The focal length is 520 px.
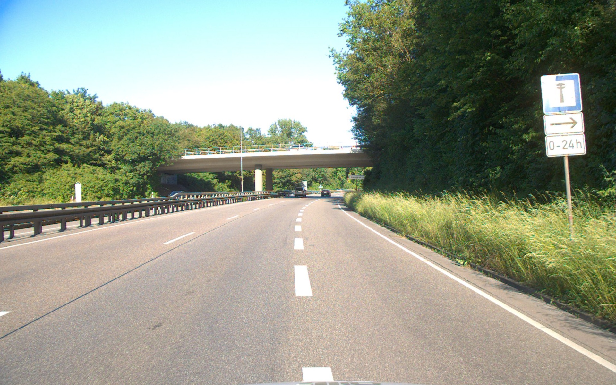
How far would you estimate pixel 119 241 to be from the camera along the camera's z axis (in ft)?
47.6

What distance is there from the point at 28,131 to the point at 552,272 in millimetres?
68285

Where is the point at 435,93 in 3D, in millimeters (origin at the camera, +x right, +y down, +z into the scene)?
(5276, -3927, 22339)

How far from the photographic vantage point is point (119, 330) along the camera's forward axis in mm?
5615

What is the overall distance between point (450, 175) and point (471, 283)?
1714 cm

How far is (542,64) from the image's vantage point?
15.3 metres

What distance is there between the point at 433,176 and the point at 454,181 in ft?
4.97

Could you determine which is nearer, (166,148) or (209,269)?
(209,269)

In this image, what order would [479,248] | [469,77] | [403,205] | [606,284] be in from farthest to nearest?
[403,205] > [469,77] > [479,248] > [606,284]

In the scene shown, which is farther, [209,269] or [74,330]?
[209,269]

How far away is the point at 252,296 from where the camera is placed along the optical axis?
7.41 metres

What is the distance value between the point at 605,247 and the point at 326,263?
5.66 meters

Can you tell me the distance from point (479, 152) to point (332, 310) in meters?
16.0

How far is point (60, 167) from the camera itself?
67113mm

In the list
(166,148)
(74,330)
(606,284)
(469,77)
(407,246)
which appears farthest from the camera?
(166,148)

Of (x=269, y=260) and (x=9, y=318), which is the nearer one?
(x=9, y=318)

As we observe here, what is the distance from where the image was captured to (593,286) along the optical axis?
667 centimetres

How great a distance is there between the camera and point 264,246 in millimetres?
13819

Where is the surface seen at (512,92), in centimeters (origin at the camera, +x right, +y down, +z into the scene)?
(714, -330, 1850)

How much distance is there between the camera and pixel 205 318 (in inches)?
242

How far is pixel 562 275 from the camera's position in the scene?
730cm

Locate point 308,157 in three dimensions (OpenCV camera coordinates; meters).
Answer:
(-0.64, -4.64, 78.36)

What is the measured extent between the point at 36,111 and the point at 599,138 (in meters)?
67.7
